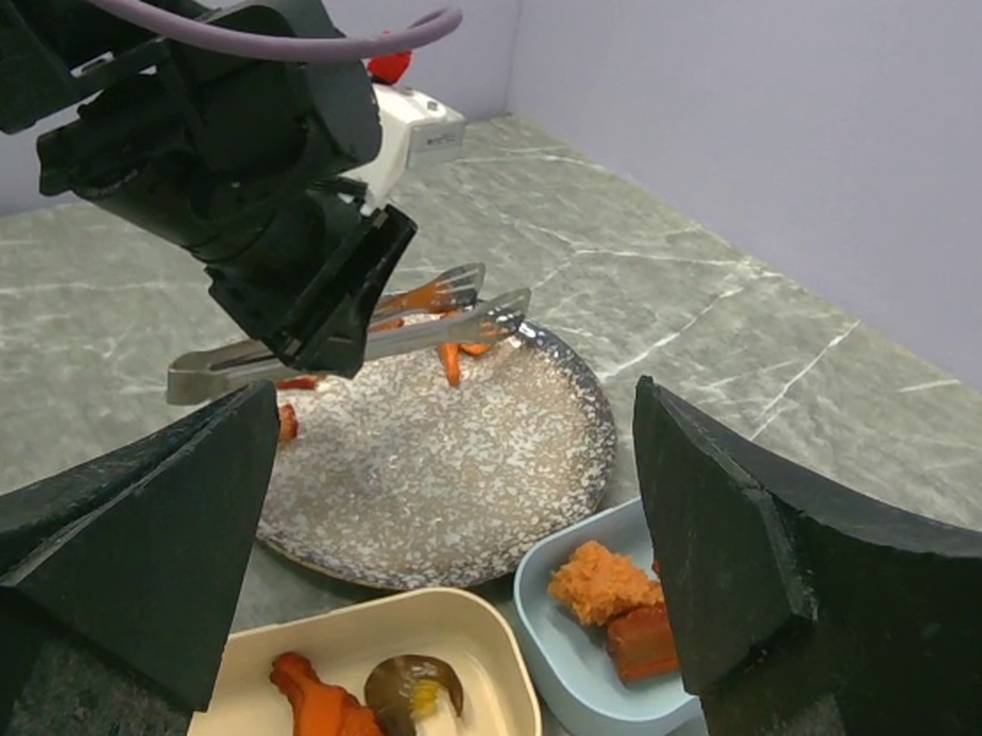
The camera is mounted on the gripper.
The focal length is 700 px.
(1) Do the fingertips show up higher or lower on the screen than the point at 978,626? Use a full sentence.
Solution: In the image, the fingertips appear higher than the point at 978,626.
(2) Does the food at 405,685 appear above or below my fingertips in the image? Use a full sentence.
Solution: In the image, the food at 405,685 is below the fingertips.
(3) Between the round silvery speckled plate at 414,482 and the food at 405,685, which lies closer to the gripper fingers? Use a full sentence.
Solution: The fingertips lie closer to one of the round silvery speckled plate and the food at 405,685: the food.
